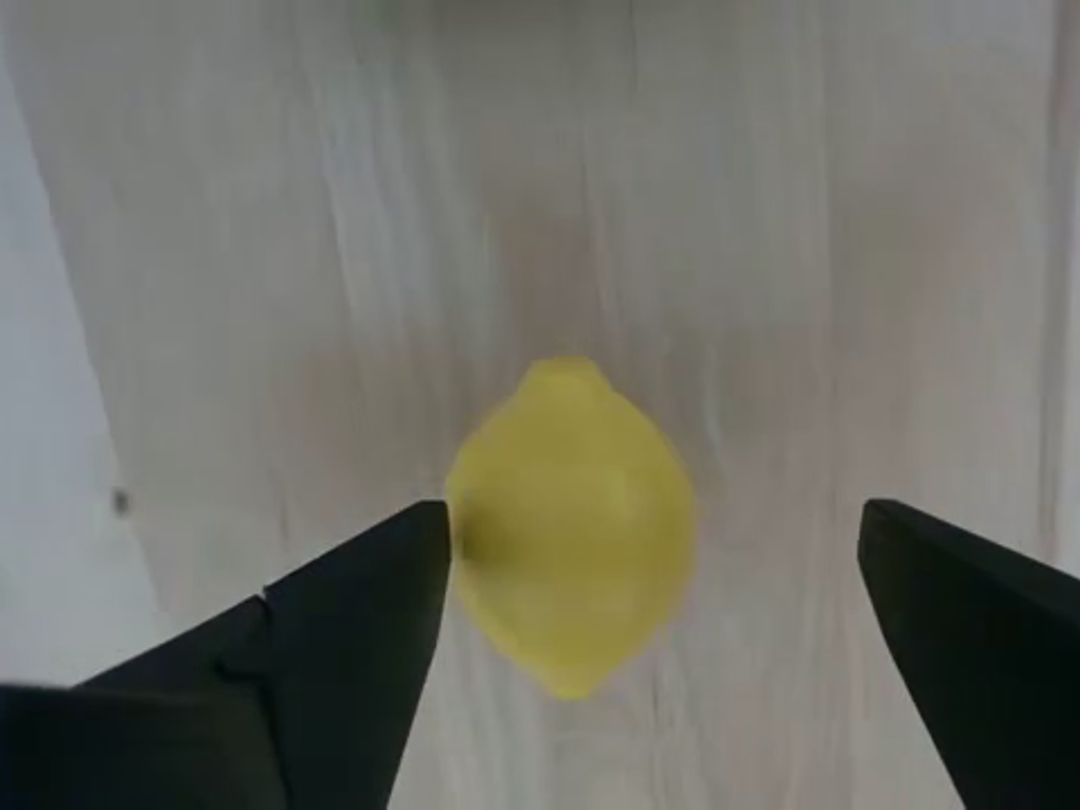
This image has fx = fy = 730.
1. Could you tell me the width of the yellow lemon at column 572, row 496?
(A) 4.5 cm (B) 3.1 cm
(A)
